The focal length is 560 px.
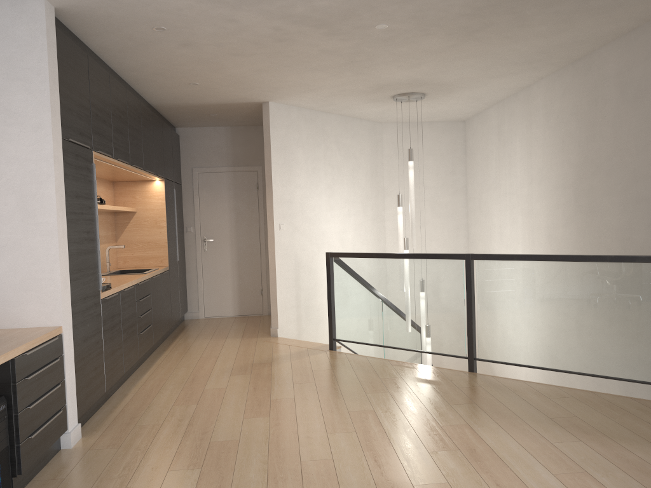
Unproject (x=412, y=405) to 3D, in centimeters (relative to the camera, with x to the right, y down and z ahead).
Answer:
(61, 114, 397)

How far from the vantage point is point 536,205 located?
239 inches

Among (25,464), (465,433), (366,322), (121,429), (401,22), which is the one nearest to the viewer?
(25,464)

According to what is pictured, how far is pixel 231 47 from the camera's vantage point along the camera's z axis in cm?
439

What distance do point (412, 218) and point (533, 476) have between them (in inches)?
147

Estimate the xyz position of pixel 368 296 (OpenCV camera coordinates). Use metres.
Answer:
(0.41, 0.51, 5.44)

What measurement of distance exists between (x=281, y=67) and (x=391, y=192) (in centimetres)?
355

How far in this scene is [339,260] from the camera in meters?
5.64

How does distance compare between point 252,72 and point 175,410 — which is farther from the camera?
point 252,72

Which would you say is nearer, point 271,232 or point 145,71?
point 145,71

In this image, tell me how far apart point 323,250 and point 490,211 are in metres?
2.26

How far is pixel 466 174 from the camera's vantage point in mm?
8224

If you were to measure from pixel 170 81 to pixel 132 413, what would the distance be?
3.06 meters

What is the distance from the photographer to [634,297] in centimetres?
395

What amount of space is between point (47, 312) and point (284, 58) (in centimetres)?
274

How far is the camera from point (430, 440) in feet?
11.0

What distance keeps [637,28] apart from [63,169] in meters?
4.24

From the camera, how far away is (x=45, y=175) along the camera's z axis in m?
3.36

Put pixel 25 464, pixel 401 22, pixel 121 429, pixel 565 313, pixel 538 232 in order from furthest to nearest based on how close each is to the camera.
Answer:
pixel 538 232 > pixel 565 313 > pixel 401 22 > pixel 121 429 > pixel 25 464

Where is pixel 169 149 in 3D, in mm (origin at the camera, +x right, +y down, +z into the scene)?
(-1962, -1187, 7087)

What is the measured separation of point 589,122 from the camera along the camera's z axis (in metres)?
4.98

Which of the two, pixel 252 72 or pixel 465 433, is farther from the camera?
pixel 252 72

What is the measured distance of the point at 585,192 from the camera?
509 centimetres
